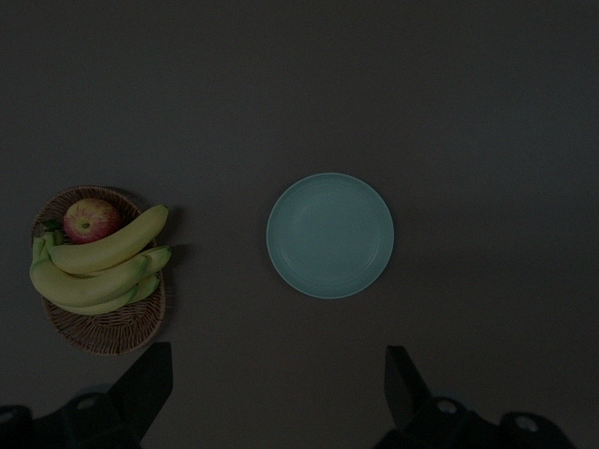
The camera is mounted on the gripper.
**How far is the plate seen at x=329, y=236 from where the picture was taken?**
58.3 cm.

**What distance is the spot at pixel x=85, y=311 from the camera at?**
52.9 cm.

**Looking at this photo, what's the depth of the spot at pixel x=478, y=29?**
54.0 cm.

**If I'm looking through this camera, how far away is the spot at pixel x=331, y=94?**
55.9 cm.

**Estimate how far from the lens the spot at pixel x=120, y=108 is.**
57.0 cm.

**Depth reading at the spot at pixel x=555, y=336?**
59.7 cm.

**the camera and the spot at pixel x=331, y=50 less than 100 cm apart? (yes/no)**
Yes.

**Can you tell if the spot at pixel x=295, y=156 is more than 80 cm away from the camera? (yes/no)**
No.

